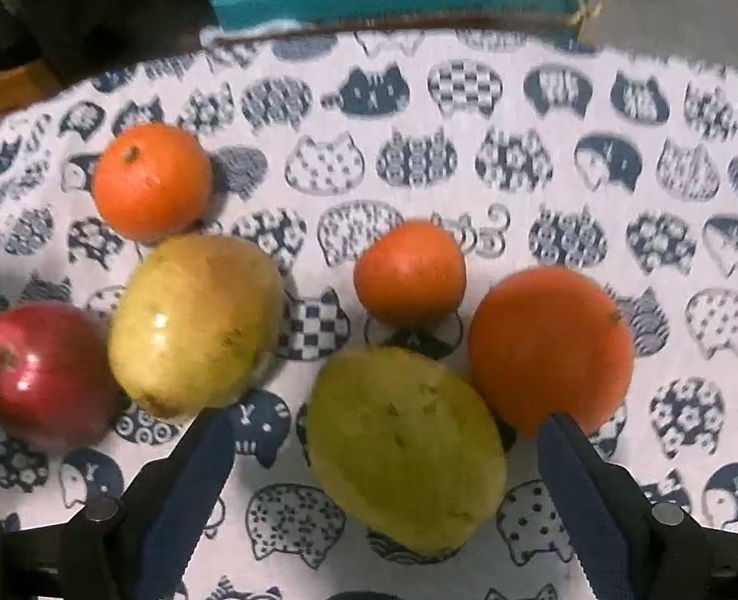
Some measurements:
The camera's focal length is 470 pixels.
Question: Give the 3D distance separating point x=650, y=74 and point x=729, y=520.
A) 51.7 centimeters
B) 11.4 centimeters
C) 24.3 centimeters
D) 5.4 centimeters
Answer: C) 24.3 centimeters

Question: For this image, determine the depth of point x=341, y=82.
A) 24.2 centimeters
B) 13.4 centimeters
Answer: A) 24.2 centimeters

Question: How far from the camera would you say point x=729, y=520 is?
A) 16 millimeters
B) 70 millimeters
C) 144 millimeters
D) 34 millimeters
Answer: C) 144 millimeters

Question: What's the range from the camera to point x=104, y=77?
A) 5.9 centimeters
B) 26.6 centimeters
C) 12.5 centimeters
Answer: B) 26.6 centimeters

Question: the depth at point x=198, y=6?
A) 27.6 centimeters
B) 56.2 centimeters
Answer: B) 56.2 centimeters

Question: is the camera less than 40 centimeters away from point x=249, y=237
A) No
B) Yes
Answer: B) Yes

